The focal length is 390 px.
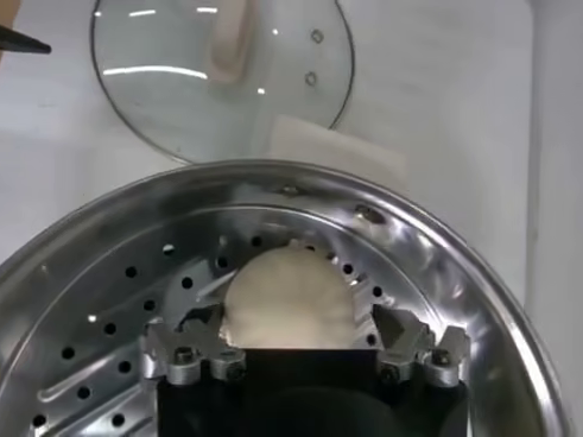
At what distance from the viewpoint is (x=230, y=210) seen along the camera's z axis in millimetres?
242

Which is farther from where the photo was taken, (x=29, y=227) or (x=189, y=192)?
(x=29, y=227)

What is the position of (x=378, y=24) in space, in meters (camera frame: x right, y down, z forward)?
(0.103, -0.231, 0.464)

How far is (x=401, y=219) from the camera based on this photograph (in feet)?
0.766

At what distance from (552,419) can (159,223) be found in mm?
234

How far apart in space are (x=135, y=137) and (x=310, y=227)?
230 millimetres

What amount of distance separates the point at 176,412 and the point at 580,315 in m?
0.416

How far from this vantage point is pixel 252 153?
40.1cm

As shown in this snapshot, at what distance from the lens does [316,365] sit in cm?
14.7

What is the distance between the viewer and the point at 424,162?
0.446m

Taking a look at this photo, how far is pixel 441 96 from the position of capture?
466 millimetres

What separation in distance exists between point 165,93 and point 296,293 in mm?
274

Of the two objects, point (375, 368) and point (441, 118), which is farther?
point (441, 118)

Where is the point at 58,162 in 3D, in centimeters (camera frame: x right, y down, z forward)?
(-22.5, -5.4, 36.7)

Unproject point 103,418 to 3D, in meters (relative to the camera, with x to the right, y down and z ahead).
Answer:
(-0.104, 0.111, 0.211)

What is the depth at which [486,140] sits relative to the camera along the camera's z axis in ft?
1.537

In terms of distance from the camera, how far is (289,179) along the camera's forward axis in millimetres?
230

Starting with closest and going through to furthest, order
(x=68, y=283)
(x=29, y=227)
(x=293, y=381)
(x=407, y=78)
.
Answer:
(x=293, y=381)
(x=68, y=283)
(x=29, y=227)
(x=407, y=78)

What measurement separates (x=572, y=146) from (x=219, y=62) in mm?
391

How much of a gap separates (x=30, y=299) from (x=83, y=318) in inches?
1.19

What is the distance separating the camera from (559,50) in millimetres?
476

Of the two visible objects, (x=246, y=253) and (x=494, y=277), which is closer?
(x=494, y=277)

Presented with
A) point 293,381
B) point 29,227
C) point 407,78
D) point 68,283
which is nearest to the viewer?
point 293,381
